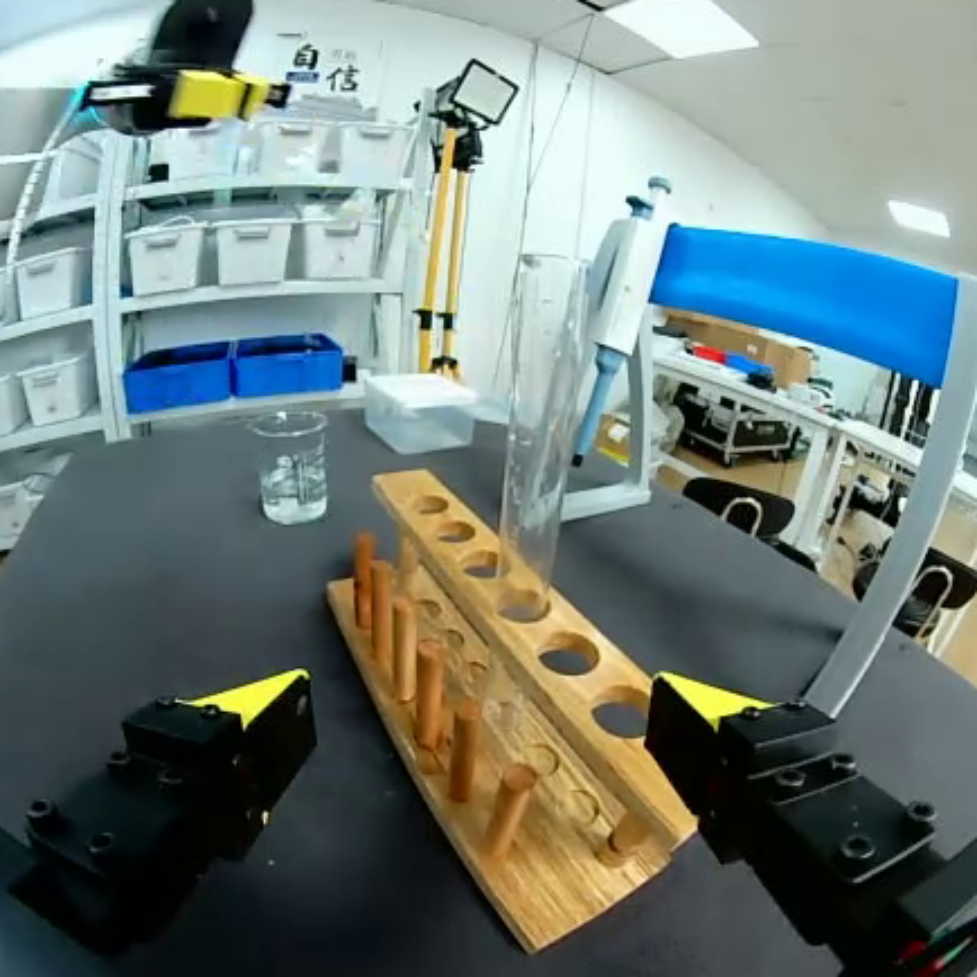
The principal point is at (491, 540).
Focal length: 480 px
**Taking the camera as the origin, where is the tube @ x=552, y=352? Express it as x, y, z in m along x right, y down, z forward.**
(0.020, -0.047, 0.134)

